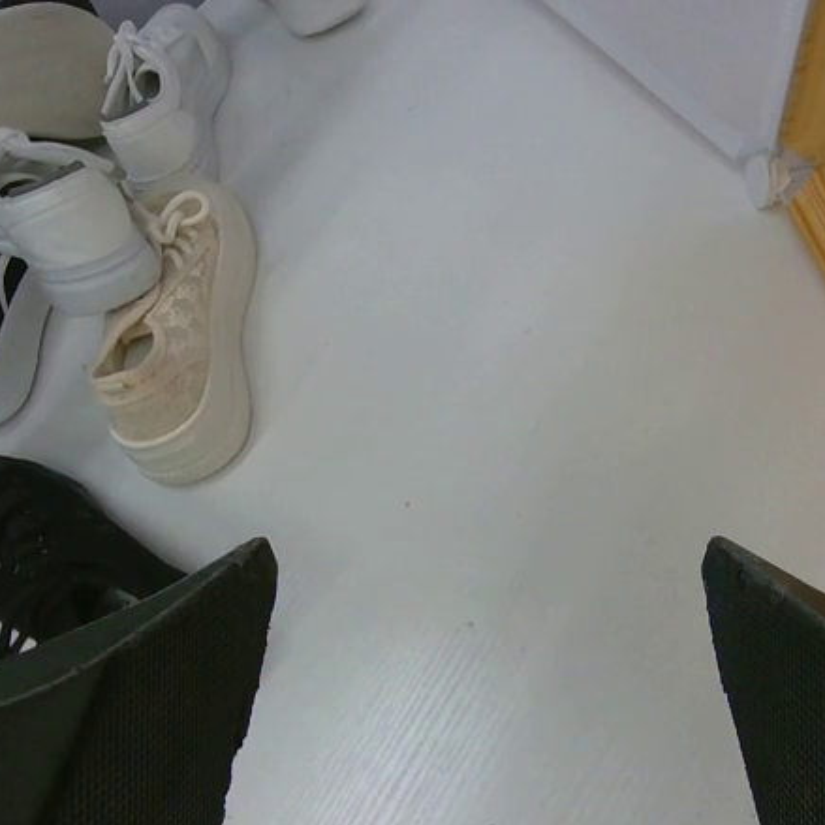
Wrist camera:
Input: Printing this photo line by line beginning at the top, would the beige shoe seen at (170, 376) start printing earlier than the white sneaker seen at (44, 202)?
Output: No
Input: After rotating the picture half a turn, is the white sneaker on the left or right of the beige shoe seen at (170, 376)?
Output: Right
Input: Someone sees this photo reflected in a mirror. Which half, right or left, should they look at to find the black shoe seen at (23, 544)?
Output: Right
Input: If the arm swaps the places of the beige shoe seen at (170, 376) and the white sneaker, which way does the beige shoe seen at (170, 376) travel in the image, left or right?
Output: Left
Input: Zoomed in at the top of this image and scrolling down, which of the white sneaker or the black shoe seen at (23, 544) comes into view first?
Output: The white sneaker
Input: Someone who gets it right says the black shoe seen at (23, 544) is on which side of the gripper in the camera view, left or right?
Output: Left
